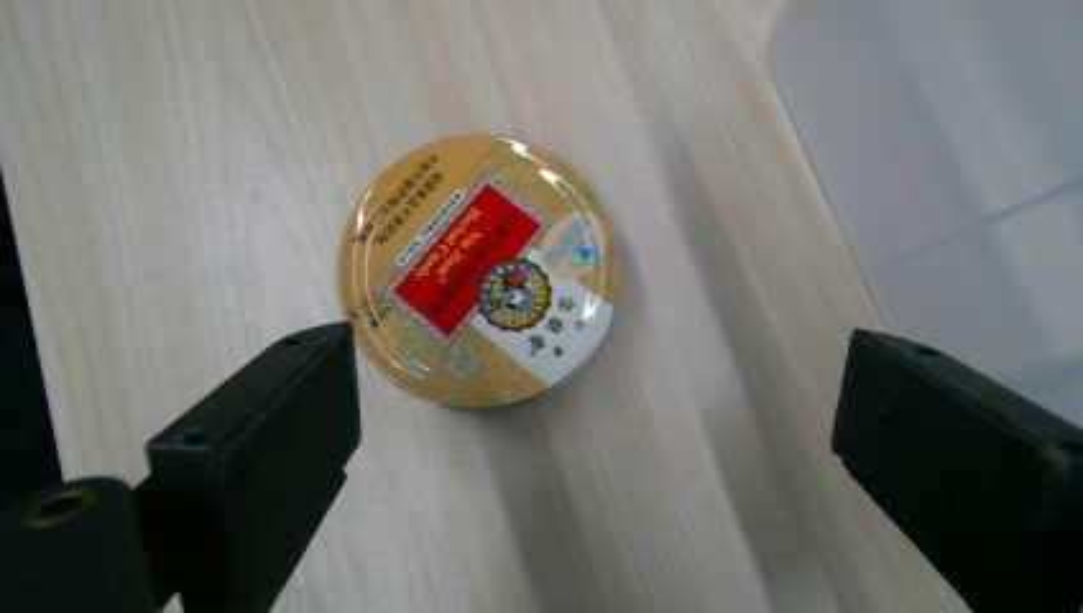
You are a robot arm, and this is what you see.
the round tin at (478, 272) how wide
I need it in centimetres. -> Around 6.9 cm.
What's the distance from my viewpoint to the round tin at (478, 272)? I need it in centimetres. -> Around 13.8 cm.
